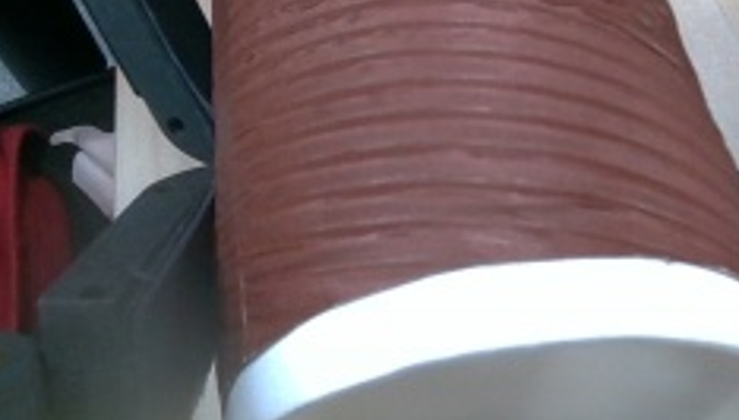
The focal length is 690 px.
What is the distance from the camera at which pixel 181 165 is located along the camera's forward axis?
208 millimetres

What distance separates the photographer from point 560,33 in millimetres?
65

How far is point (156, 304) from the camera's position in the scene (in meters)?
0.07

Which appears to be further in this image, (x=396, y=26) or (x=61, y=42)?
(x=61, y=42)

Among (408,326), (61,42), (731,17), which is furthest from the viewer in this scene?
(61,42)

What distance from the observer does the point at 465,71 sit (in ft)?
0.20

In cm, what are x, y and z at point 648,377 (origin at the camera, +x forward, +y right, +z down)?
(5.9, 2.4, 1.4)

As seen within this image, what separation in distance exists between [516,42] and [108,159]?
258 millimetres

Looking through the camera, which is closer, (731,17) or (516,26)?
(516,26)

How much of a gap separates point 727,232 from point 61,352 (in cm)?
6.2

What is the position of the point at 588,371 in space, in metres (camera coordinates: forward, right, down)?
(0.056, 0.018, 0.013)

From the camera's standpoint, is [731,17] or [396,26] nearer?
[396,26]

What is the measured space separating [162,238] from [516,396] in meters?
0.04

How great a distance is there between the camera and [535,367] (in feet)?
0.18

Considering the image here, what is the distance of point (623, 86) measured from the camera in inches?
2.53

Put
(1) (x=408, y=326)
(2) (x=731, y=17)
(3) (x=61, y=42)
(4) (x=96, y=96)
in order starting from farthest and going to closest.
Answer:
(3) (x=61, y=42)
(4) (x=96, y=96)
(2) (x=731, y=17)
(1) (x=408, y=326)

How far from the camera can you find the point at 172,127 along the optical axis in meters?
0.12

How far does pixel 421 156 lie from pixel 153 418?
36mm

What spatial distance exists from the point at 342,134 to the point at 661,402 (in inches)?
1.54

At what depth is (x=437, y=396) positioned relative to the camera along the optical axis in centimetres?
5.7

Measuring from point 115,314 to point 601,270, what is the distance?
0.136 feet

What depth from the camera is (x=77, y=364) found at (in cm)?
6.3

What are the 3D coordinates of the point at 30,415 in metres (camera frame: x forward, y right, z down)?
(0.056, -0.027, 0.016)
